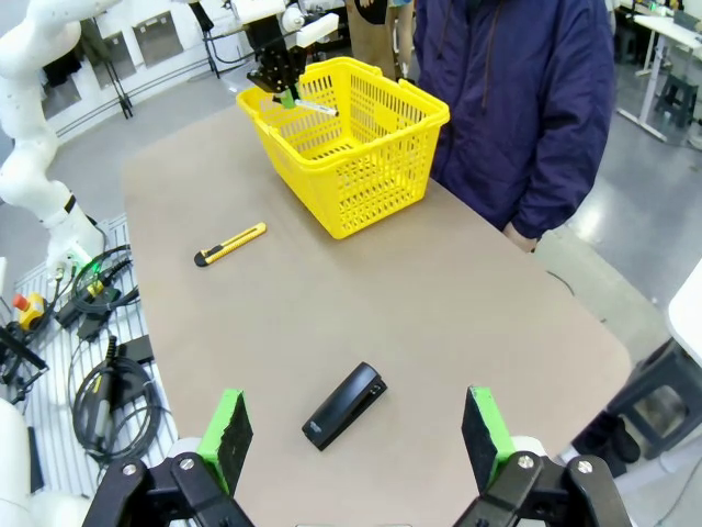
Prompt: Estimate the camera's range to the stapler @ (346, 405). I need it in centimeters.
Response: 44.5 cm from the camera.

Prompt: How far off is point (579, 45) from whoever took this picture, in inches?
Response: Point (579, 45) sits about 19.4 in away.

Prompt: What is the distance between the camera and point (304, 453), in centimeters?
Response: Roughly 45.4 cm.

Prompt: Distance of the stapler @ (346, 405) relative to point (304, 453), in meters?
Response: Approximately 0.086 m.

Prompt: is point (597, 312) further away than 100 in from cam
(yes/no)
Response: No.

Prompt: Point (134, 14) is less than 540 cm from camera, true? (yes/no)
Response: Yes.

